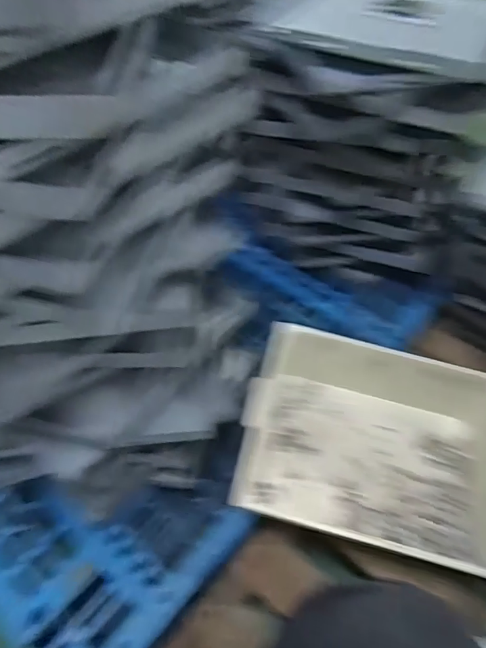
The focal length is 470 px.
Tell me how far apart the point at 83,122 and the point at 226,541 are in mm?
547

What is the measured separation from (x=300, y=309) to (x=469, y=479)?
414mm

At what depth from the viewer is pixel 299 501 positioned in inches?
26.58

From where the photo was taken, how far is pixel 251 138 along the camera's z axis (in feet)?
2.547

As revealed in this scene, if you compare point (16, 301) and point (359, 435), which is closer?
point (16, 301)

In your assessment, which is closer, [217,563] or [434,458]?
[217,563]

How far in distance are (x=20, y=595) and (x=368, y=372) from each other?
22.85 inches

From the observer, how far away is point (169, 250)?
1.558ft

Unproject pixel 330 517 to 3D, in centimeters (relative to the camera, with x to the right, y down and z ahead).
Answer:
(12.5, 27.5, 66.5)

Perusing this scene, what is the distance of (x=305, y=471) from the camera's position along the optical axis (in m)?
0.719

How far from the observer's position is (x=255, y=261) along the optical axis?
0.995 meters

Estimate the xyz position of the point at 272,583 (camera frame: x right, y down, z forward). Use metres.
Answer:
(0.043, 0.381, 0.685)

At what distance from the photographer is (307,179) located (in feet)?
2.676

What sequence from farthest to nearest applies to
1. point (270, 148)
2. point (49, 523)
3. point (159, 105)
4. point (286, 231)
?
point (286, 231), point (270, 148), point (49, 523), point (159, 105)

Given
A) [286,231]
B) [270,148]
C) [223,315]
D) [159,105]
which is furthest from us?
[286,231]

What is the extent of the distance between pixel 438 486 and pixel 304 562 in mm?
230

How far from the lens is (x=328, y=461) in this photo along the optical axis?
2.383ft

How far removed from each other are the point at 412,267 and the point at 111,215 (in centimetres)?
63.7

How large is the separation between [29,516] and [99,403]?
0.285m

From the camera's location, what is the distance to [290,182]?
826 millimetres

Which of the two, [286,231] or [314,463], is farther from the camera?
[286,231]

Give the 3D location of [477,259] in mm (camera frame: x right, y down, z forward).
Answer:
(373, -103, 738)

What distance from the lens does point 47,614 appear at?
2.009ft
